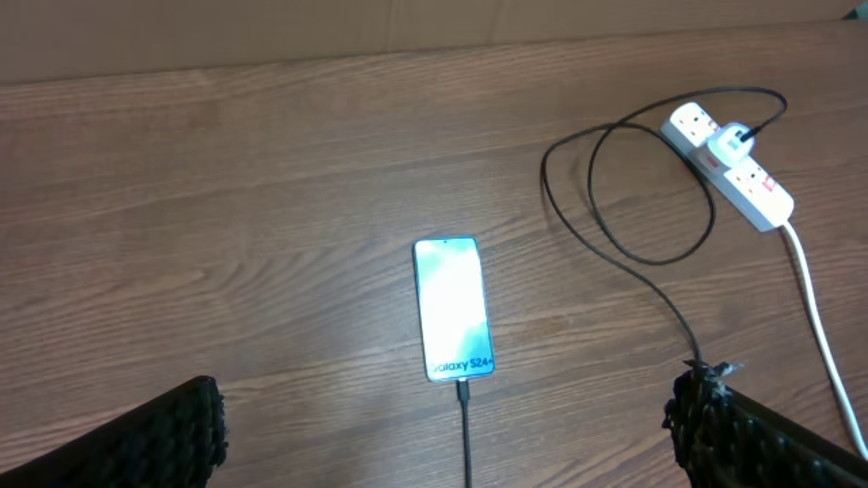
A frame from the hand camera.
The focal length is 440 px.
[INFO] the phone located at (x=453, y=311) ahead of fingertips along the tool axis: 0.34 m
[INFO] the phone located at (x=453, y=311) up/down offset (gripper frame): 0.21 m down
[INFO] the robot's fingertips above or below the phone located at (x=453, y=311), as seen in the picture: below
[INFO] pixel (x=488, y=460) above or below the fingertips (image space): below
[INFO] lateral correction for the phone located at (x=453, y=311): 0.02 m right
